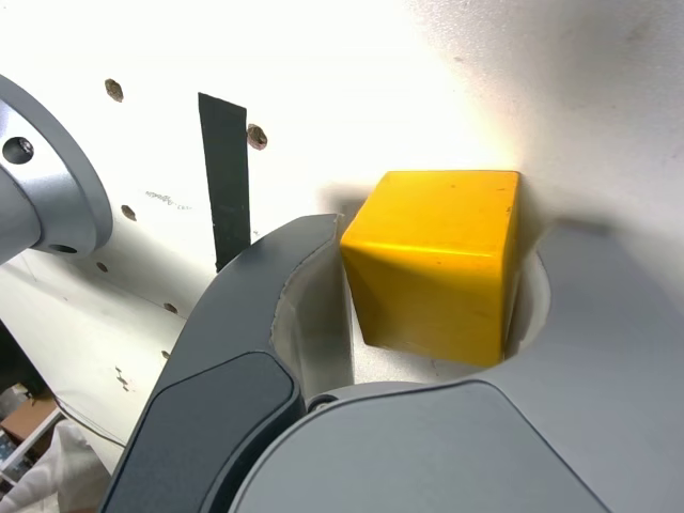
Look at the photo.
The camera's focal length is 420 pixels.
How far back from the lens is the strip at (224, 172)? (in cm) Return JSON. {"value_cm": 16.5}
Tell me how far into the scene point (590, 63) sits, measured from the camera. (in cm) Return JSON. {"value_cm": 9.6}
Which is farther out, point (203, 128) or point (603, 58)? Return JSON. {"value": "point (203, 128)"}
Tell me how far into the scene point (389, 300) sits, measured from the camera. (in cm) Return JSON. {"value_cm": 11.3}
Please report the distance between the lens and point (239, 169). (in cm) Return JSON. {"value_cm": 16.1}
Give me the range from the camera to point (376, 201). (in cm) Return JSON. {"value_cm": 12.0}
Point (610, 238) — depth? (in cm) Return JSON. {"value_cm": 11.9}
